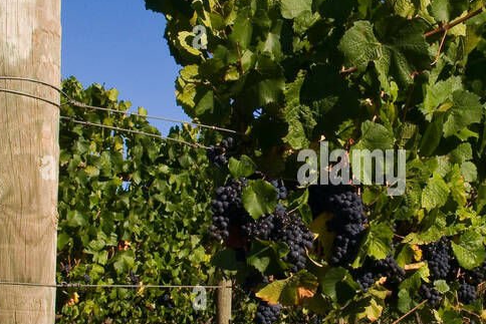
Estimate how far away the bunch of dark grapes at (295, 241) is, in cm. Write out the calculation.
Edges: (273, 213), (307, 259)
True span ≈ 20.5 cm
Span in the image = sqrt((307 - 273)^2 + (259 - 213)^2) = 57 px
Focal length ≈ 750 px
Depth = focal length * true span / span in the image = 750 * 20.5 / 57 = 269.7 cm
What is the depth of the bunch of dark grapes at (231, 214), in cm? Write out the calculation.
Edges: (226, 181), (228, 240)
True span ≈ 20.9 cm
Span in the image = sqrt((228 - 226)^2 + (240 - 181)^2) = 59 px
Depth = focal length * true span / span in the image = 750 * 20.9 / 59 = 265.7 cm
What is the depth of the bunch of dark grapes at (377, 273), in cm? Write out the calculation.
Edges: (352, 277), (404, 270)
True span ≈ 19.6 cm
Span in the image = sqrt((404 - 352)^2 + (277 - 270)^2) = 52 px
Depth = focal length * true span / span in the image = 750 * 19.6 / 52 = 282.7 cm
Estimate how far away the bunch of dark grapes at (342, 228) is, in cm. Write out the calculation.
Edges: (322, 185), (347, 266)
True span ≈ 29.9 cm
Span in the image = sqrt((347 - 322)^2 + (266 - 185)^2) = 85 px
Depth = focal length * true span / span in the image = 750 * 29.9 / 85 = 263.8 cm
